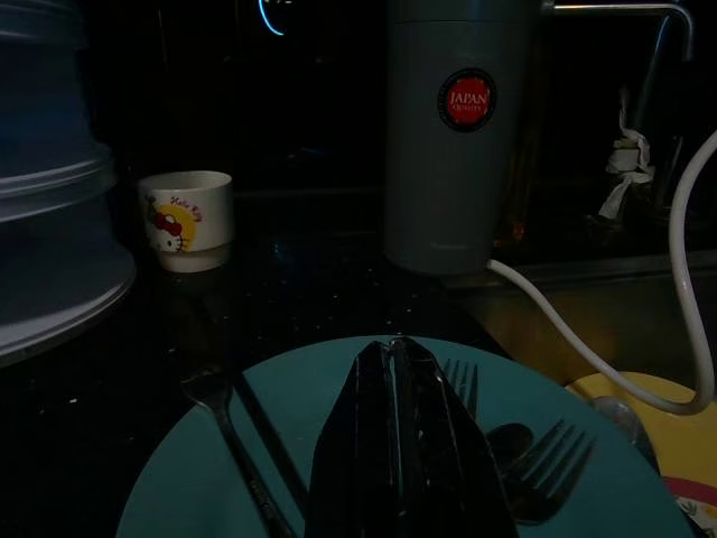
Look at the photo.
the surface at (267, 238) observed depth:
51.0 centimeters
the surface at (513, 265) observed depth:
49.3 centimeters
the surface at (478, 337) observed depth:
34.1 centimeters
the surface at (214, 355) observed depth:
31.1 centimeters
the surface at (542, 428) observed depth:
22.6 centimeters
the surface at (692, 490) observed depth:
42.2 centimeters
